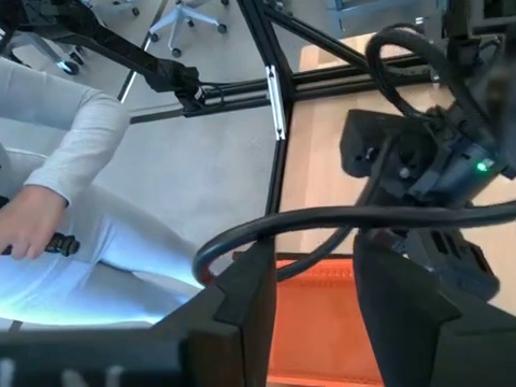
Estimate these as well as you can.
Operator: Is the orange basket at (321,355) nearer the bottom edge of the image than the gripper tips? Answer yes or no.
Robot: yes
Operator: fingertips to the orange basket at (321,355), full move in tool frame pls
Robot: right 3 centimetres / down 23 centimetres / forward 18 centimetres
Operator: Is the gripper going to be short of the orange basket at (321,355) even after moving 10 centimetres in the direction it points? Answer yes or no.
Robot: yes
